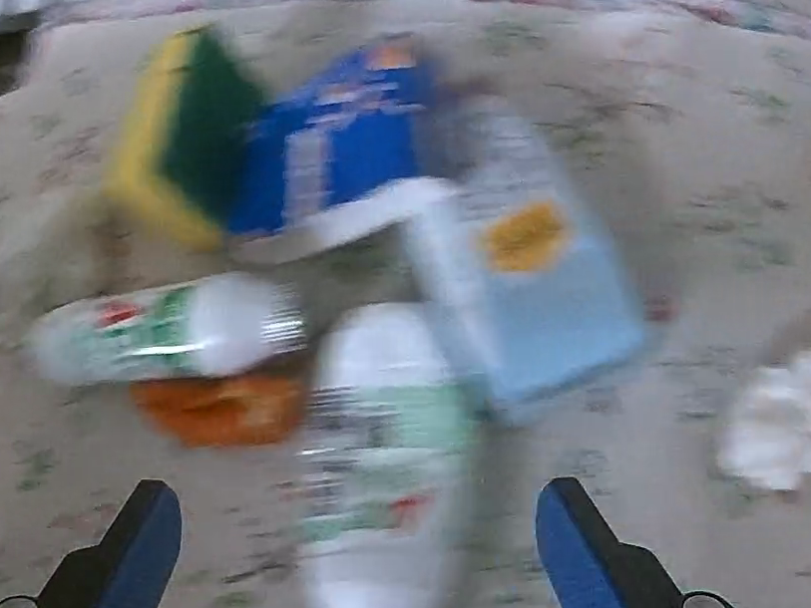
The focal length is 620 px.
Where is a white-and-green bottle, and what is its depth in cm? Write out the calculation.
Pixel: (387, 477)
Endpoints: (299, 474), (478, 492)
Size in pixels = sqrt((478 - 299)^2 + (492 - 474)^2) = 180 px
Real size: about 5.6 cm
Depth = focal length * real size / size in pixels = 620 * 5.6 / 180 = 19.3 cm
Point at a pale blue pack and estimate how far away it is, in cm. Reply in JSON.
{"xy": [527, 288], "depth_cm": 17.9}
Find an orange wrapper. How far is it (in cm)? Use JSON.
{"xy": [222, 413], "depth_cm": 21.0}
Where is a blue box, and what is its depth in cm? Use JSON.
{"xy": [337, 149], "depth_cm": 19.8}
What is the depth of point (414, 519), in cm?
17.1
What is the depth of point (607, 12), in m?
0.26
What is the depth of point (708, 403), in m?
0.18
